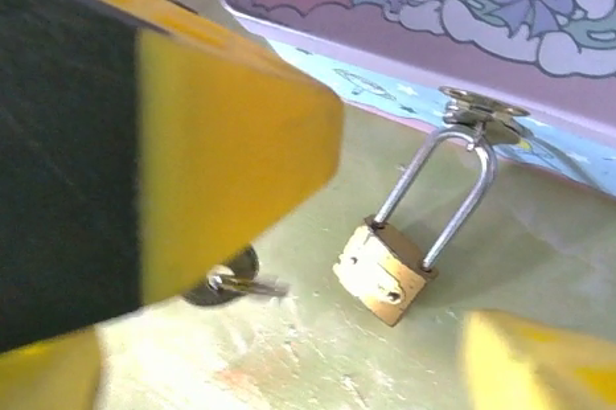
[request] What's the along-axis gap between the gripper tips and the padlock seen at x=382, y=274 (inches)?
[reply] ~2.7 inches
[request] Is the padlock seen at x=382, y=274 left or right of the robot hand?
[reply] right
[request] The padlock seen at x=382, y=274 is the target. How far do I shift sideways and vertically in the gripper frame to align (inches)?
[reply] right: 1.4 inches; down: 1.7 inches
